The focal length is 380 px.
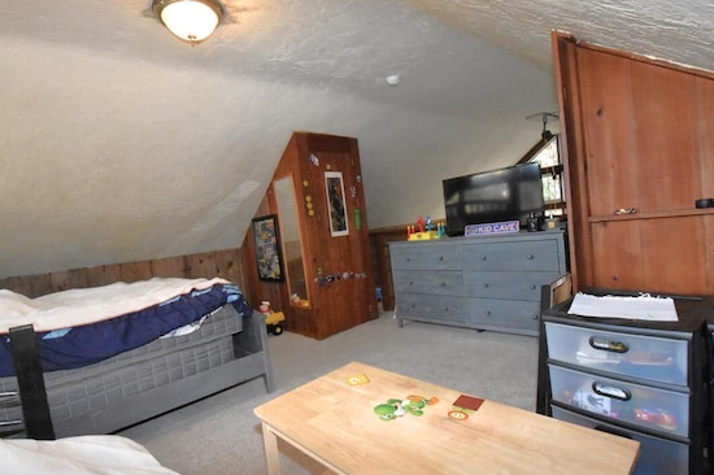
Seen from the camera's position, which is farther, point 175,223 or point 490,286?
point 175,223

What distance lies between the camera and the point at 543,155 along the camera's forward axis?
6673mm

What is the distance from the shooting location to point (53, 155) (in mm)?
2540

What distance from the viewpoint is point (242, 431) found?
209 centimetres

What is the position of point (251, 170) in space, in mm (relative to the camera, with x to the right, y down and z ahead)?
(-1027, -642, 3693)

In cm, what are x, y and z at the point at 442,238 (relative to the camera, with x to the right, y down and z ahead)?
(77, 1, 353)

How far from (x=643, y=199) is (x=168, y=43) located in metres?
2.51

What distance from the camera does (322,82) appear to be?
3.00 metres

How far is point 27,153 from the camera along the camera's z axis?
2445 millimetres

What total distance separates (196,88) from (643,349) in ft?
9.07

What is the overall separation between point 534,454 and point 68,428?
2.13 m

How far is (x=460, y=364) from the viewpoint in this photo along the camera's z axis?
2774 millimetres

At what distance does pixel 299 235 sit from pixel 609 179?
259 cm

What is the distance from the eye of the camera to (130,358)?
2.06 m

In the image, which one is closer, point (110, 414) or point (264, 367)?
point (110, 414)

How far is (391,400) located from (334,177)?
2917 millimetres

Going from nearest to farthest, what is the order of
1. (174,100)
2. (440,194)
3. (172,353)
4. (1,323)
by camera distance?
(1,323)
(172,353)
(174,100)
(440,194)

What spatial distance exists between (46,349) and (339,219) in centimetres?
267

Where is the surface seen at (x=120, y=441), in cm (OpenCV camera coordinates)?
(-78, 67, 121)

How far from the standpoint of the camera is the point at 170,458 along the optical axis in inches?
73.8

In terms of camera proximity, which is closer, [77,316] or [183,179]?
[77,316]

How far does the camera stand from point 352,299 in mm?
4061

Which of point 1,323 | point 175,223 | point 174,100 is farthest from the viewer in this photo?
point 175,223
